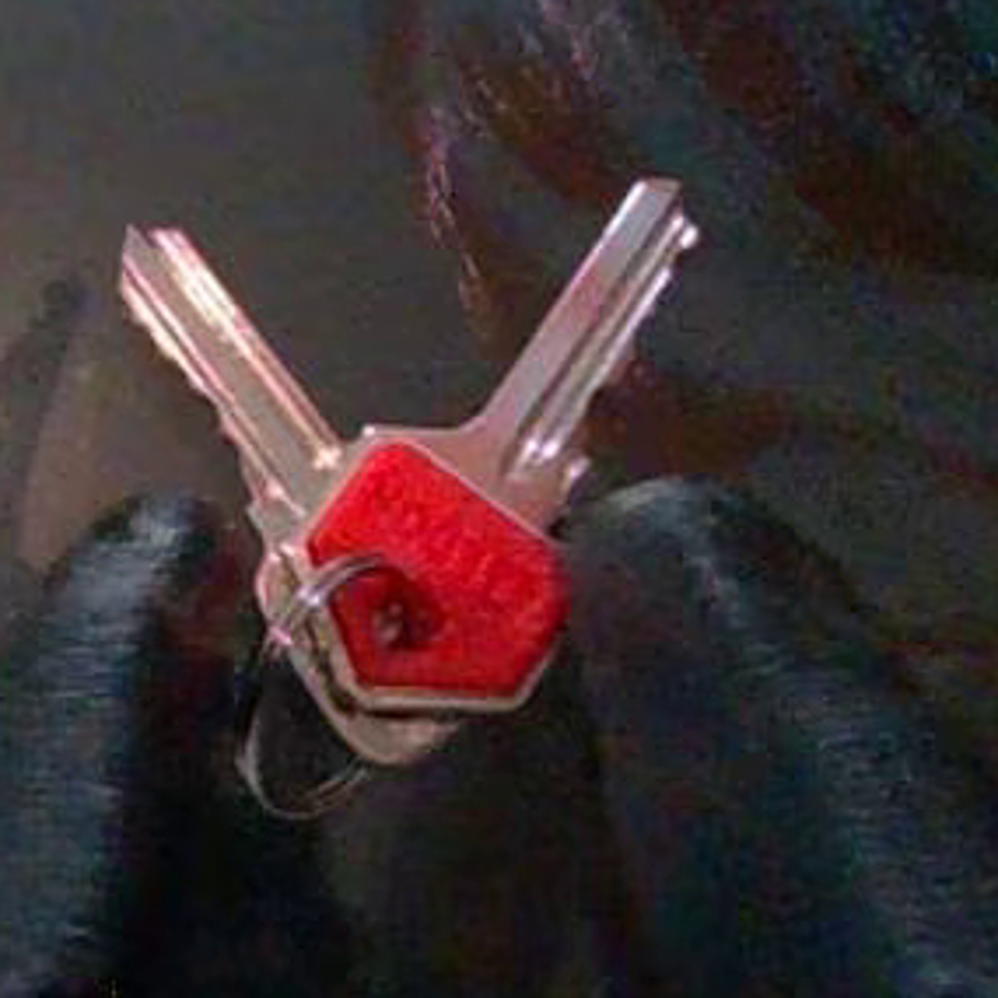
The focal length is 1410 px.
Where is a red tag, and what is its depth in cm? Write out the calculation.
Location: (474, 618)
Edges: (324, 516), (533, 669)
Size in pixels = sqrt((533 - 324)^2 + (669 - 516)^2) = 259 px
Actual size ≈ 1.8 cm
Distance = focal length * actual size / size in pixels = 1410 * 1.8 / 259 = 9.8 cm
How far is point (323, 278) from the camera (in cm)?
12.9
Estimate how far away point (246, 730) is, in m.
0.108
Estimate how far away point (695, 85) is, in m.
0.137
